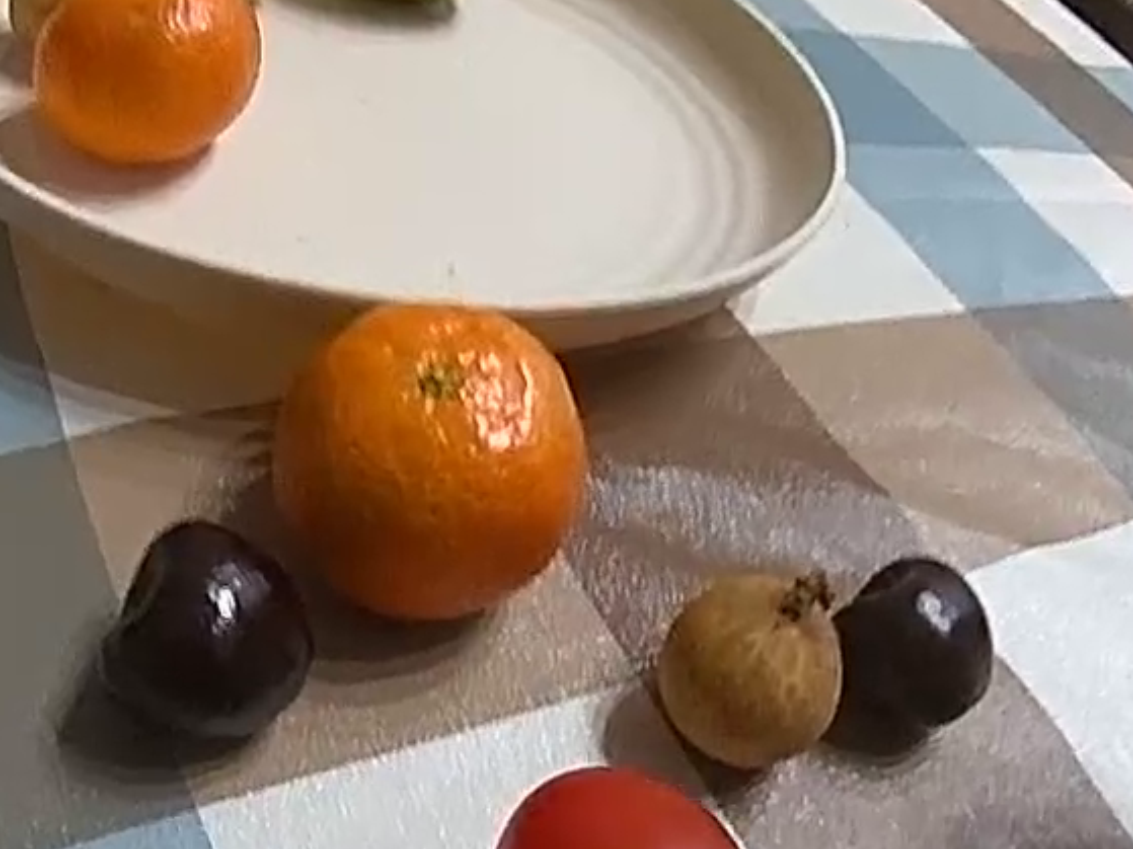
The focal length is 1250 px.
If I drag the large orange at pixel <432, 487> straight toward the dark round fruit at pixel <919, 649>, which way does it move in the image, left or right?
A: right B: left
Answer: A
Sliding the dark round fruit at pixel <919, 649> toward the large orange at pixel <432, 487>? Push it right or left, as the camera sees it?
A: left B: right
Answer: A
